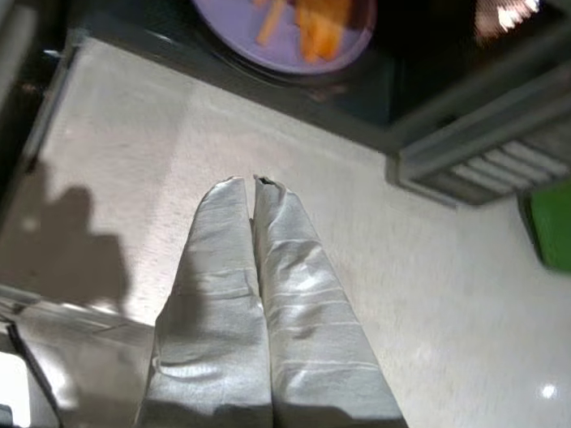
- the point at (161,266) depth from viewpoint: 45.3 centimetres.
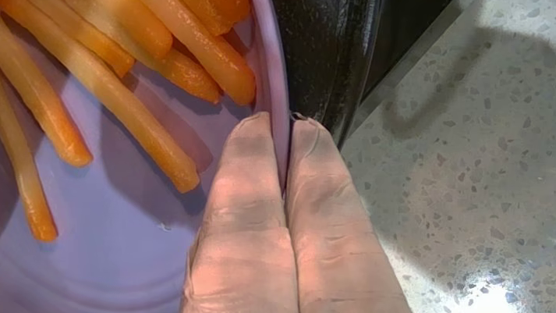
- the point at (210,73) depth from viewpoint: 13.2 centimetres.
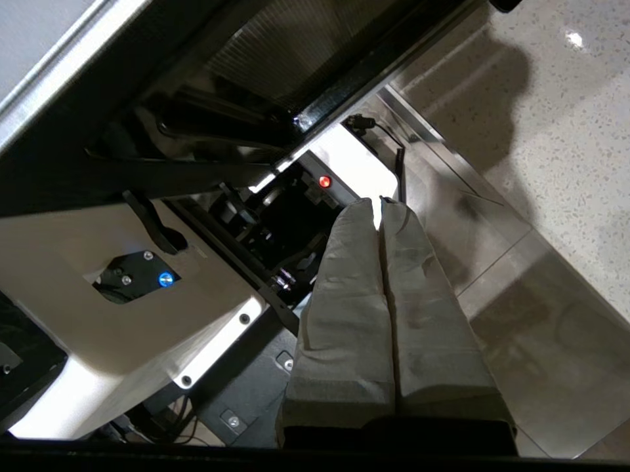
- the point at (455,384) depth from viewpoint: 7.4 centimetres.
